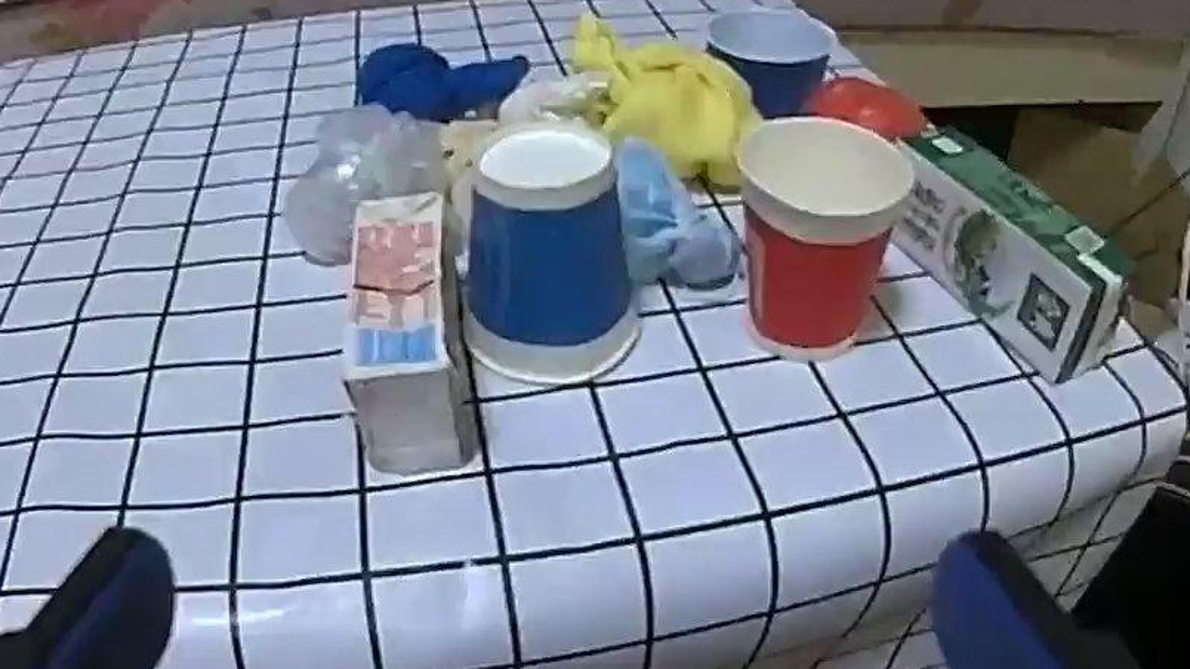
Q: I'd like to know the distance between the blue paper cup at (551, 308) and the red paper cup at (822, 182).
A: approximately 4.5 in
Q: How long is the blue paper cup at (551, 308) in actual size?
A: approximately 3.9 in
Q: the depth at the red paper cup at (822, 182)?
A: approximately 13.1 in
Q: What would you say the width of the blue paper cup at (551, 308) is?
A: approximately 2.3 in
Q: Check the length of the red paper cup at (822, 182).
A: approximately 3.8 in
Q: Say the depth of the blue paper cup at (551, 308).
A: approximately 13.3 in
